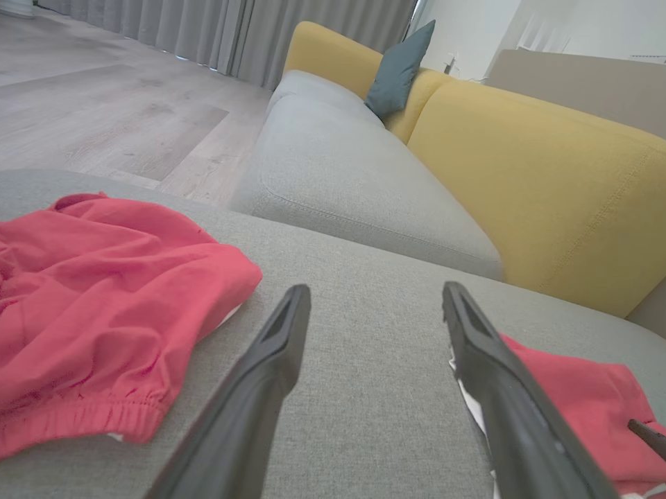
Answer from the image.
1. In this picture, how far from the camera is the spot at (167, 19)? Give it in m. Format: JSON
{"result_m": 3.08}
2. Where along the depth axis is the spot at (456, 71), counting from the camera? Give it in m. Format: JSON
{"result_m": 1.98}
3. The spot at (312, 59) or the spot at (447, 384), which one's closer? Format: JSON
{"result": "spot at (447, 384)"}
4. Please tell me the depth of the spot at (449, 125) as seen from the camera. Give it in m. Format: JSON
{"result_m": 1.22}
